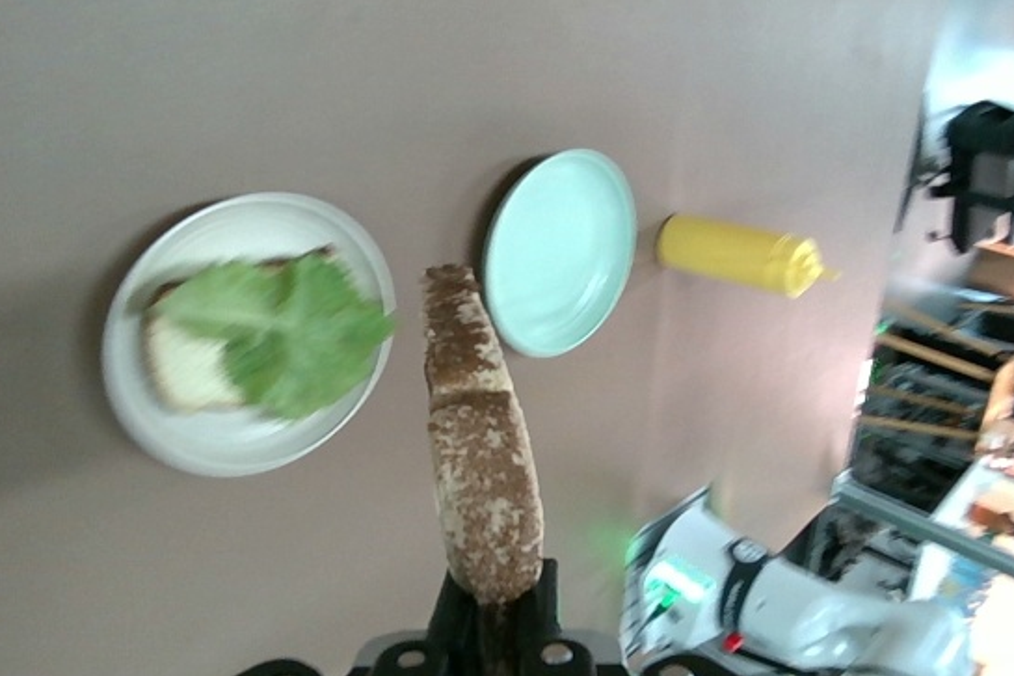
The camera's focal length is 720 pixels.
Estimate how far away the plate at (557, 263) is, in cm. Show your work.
True span: about 20.2 cm
Edges: (560, 153), (560, 354)
Span in pixels = 354 - 153 = 201 px
Distance = focal length * true span / span in pixels = 720 * 20.2 / 201 = 72.4 cm
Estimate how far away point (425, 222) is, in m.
0.604
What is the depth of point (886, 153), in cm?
130.8
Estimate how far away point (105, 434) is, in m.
0.463
